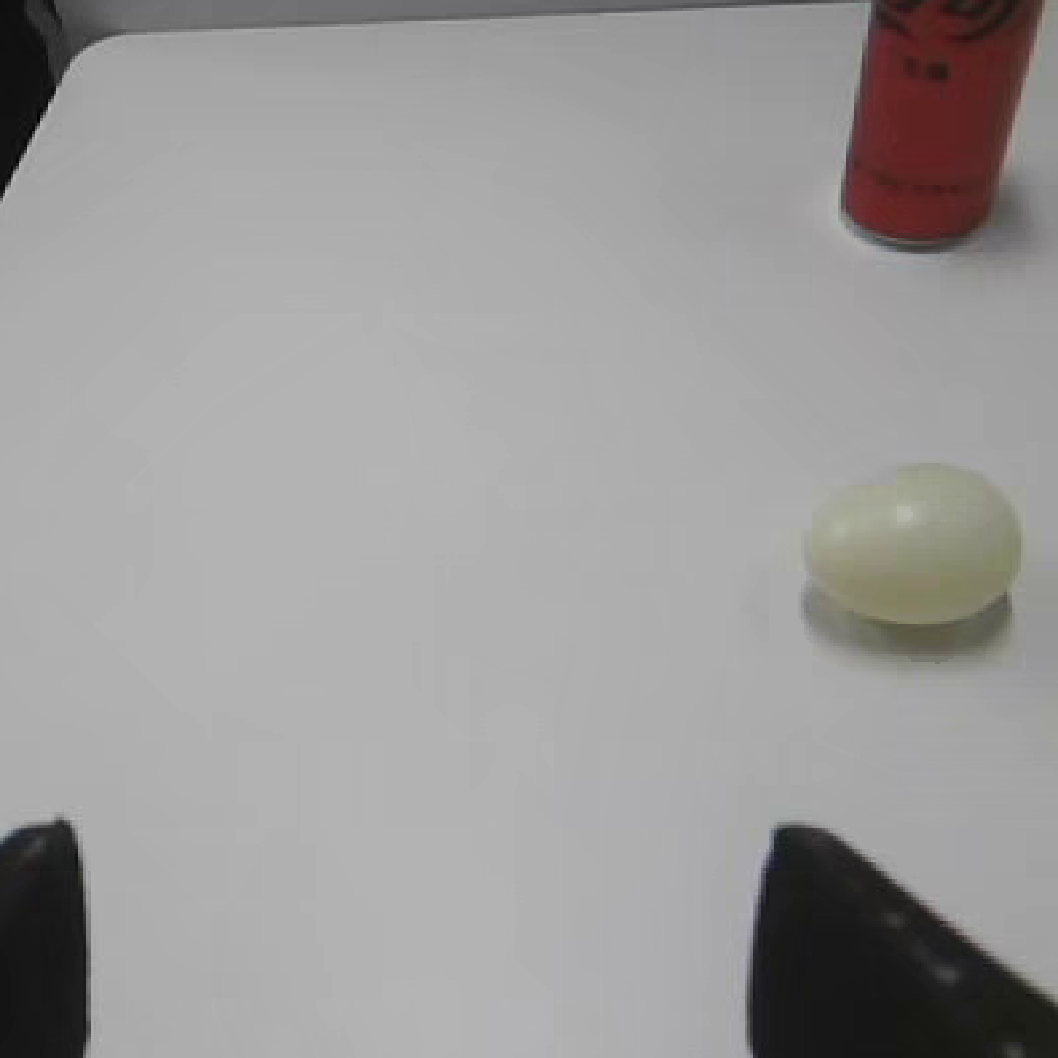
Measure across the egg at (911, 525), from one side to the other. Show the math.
Actual span: about 4.3 cm
Opposite edges: (907, 468), (920, 625)
Apparent span = sqrt((920 - 907)^2 + (625 - 468)^2) = 158 px
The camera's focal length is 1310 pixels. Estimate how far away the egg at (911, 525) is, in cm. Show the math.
Distance = focal length * actual span / apparent span = 1310 * 4.3 / 158 = 35.7 cm
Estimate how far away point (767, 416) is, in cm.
44.0
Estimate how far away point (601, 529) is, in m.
0.416
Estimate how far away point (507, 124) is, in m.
0.560
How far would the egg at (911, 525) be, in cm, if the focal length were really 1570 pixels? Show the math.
Distance = focal length * actual span / apparent span = 1570 * 4.3 / 158 = 42.7 cm
